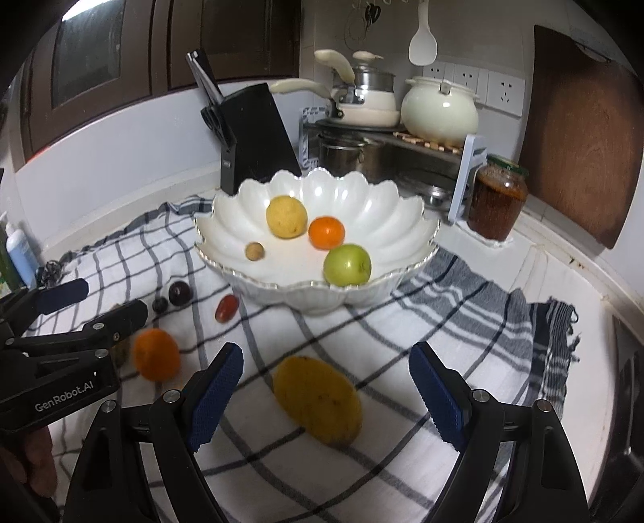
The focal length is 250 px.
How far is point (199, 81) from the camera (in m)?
0.320
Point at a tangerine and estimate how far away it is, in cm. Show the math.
Location: (325, 231)
Opposite edges: (308, 233), (344, 233)
Size in pixels = 344 - 308 = 36 px
Actual size ~ 4.6 cm
Depth = focal length * actual size / size in pixels = 250 * 4.6 / 36 = 31.9 cm
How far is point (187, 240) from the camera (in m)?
0.352
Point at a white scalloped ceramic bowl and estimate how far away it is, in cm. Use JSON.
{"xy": [383, 222], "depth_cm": 35.4}
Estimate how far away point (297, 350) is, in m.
0.217
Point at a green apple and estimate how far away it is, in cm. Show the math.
Location: (347, 264)
Opposite edges: (323, 265), (371, 265)
Size in pixels = 371 - 323 = 48 px
Actual size ~ 4.7 cm
Depth = focal length * actual size / size in pixels = 250 * 4.7 / 48 = 24.5 cm
